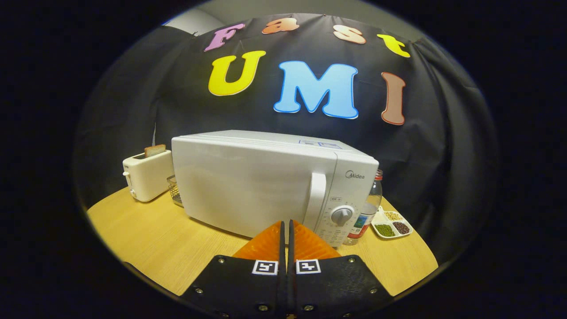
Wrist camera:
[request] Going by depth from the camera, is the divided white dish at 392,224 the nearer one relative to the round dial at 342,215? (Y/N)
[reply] N
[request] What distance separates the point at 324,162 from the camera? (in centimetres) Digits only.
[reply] 19.2
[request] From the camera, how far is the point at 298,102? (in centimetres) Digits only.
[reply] 53.5
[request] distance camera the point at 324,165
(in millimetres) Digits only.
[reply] 193
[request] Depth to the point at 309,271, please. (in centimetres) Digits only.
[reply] 5.4
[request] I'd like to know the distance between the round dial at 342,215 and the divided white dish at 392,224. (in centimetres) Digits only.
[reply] 27.5
